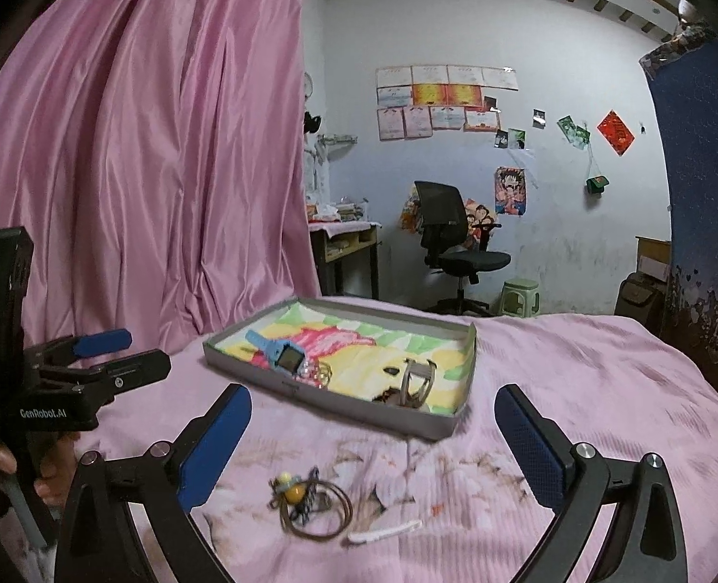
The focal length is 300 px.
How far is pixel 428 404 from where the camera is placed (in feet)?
1.015

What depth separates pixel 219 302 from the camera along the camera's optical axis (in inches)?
33.81

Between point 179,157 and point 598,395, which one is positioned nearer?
point 598,395

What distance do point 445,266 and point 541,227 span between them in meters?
0.923

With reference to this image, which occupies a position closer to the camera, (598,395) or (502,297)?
(598,395)

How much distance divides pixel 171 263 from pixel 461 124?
7.000ft

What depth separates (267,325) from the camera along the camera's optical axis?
50.6 cm

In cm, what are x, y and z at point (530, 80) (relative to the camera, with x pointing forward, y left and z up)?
(160.4, -135.7, 174.0)

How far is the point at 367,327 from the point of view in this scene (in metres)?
0.519

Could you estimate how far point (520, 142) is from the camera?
5.846 ft

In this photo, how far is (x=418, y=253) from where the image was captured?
219.9 cm

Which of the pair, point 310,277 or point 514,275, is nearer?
point 310,277

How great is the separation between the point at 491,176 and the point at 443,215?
1.883 ft

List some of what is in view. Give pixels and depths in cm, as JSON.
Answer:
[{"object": "shallow grey tray", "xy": [320, 404], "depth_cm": 29.8}, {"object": "green stool", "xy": [521, 296], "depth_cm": 180.0}, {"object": "small white clip", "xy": [386, 533], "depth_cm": 15.0}, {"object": "blue watch", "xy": [280, 354], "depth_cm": 34.1}, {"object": "office chair", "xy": [454, 239], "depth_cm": 189.5}]

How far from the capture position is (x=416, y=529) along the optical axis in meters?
0.150

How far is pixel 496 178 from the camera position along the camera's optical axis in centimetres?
190.5

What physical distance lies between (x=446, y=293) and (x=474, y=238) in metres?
0.481

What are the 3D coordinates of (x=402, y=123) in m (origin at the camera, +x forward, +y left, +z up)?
(1.997, -0.322, 1.311)
